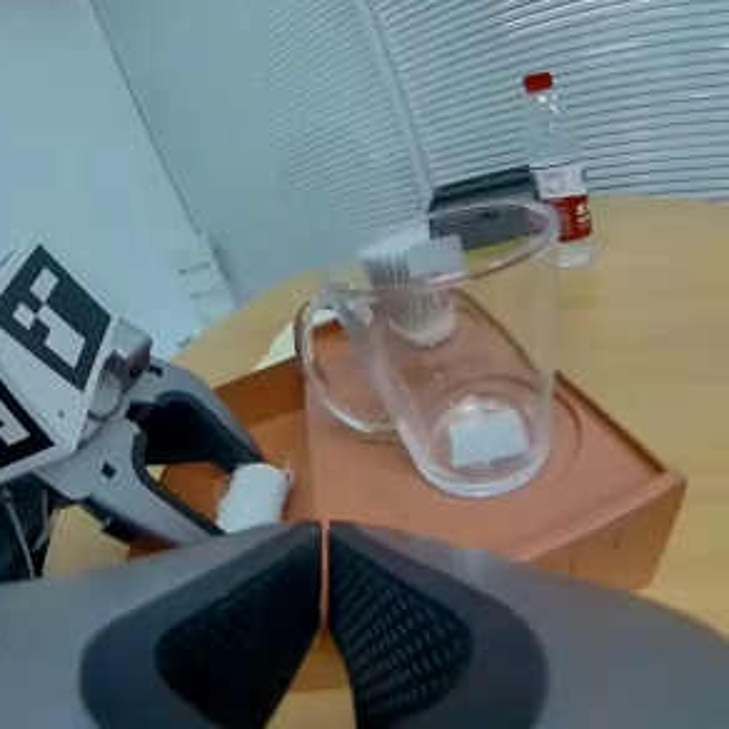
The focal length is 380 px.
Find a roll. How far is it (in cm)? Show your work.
Position in the image: (255, 495)
Edge pixels: (224, 491), (284, 509)
Size in pixels = sqrt((284 - 224)^2 + (509 - 491)^2) = 63 px
Actual size: about 4.1 cm
Distance = focal length * actual size / size in pixels = 380 * 4.1 / 63 = 24.7 cm
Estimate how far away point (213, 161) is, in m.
1.308
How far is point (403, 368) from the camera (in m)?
0.120
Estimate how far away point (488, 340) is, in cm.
10.6
